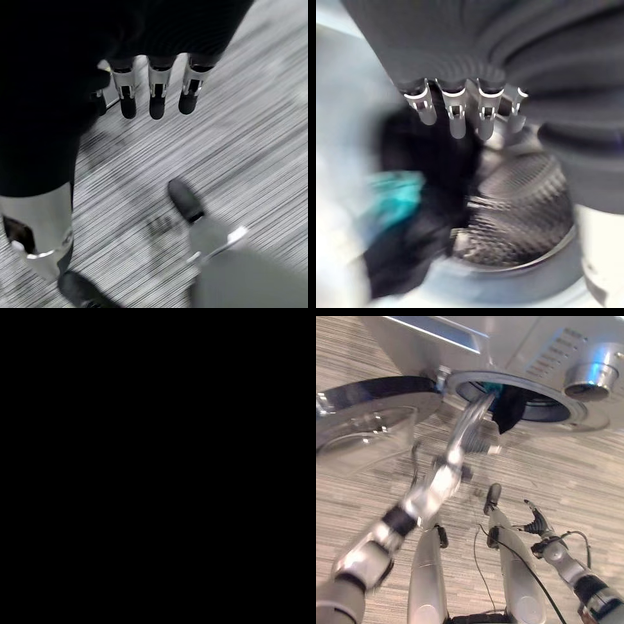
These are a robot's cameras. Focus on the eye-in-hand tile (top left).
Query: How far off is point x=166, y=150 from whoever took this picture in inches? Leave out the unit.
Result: 20.8
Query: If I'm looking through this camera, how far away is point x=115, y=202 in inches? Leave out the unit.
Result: 19.9
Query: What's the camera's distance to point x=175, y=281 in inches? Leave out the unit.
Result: 17.8
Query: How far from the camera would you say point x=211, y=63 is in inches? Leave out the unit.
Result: 3.1
